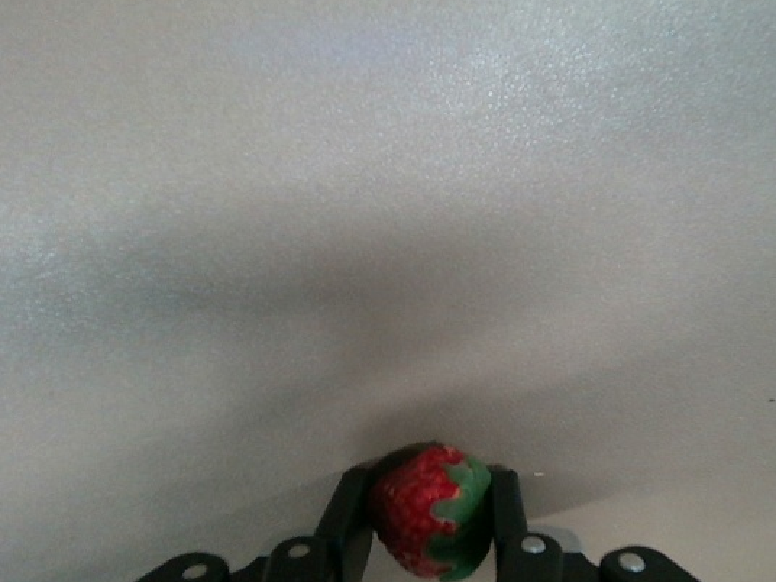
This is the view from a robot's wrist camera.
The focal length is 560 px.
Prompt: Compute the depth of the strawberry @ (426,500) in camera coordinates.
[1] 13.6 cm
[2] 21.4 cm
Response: 1

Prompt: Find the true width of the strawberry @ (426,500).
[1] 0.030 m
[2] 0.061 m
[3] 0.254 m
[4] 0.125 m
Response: 1

